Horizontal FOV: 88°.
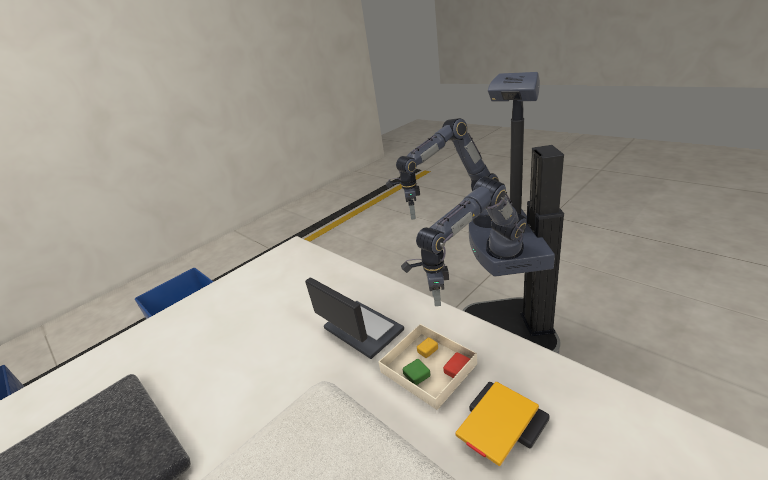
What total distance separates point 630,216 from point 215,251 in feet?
12.71

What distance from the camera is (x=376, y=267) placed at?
3.34 m

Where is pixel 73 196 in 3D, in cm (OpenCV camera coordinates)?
(-253.7, -35.5, 325.8)

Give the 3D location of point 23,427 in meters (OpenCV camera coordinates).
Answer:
(-1.283, 0.667, 1.419)

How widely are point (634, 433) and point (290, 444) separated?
0.94 meters

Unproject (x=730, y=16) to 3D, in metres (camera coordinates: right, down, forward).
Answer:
(5.026, -3.242, 5.784)

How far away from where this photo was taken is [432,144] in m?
1.74

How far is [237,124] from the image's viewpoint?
407.1 cm

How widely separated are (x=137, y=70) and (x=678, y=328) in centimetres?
438.1

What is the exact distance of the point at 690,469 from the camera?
0.99 m

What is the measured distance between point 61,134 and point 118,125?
0.40 meters

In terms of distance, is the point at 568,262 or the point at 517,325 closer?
the point at 517,325

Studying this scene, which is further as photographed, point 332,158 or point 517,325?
point 332,158

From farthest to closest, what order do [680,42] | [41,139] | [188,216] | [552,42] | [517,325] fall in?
1. [552,42]
2. [680,42]
3. [188,216]
4. [41,139]
5. [517,325]

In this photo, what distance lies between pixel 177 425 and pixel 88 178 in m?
2.87

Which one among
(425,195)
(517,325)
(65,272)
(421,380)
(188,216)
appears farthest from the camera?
(425,195)

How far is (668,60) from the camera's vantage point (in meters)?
6.50

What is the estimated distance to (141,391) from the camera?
1.42 m

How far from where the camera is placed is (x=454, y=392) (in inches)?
50.54

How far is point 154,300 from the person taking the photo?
310.3cm

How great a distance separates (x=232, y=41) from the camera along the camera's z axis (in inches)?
150.53

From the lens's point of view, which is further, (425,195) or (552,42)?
(552,42)

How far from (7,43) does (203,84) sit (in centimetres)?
134.2
